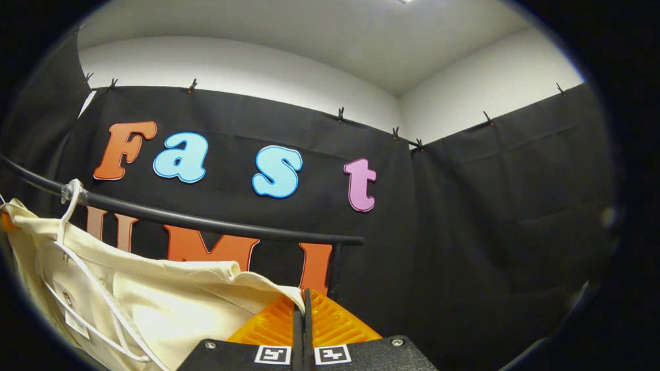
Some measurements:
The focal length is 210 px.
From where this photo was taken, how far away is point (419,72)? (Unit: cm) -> Around 182 cm
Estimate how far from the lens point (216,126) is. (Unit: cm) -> Around 82 cm
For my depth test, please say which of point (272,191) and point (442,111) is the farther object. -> Point (442,111)
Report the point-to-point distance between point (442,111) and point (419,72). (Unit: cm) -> Around 63 cm
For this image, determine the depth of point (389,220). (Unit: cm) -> Around 102 cm
